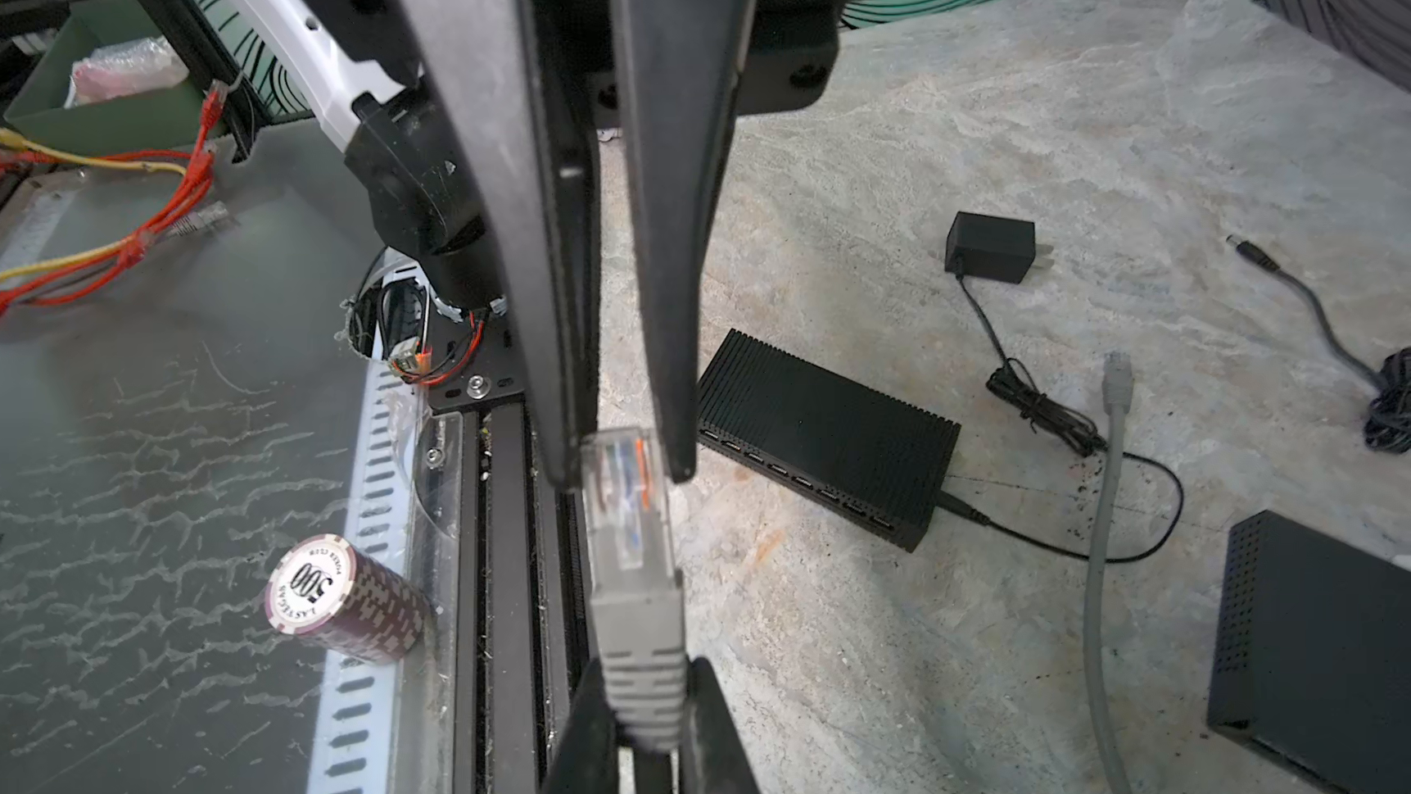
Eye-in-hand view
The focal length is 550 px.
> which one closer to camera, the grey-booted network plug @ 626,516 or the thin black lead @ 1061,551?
The grey-booted network plug sits closer.
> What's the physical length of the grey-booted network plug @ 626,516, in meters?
I'd put the grey-booted network plug @ 626,516 at 0.043 meters.
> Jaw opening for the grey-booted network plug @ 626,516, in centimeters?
Close to 1.3 centimeters.
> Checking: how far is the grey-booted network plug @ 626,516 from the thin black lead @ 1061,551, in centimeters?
Just about 29.4 centimeters.
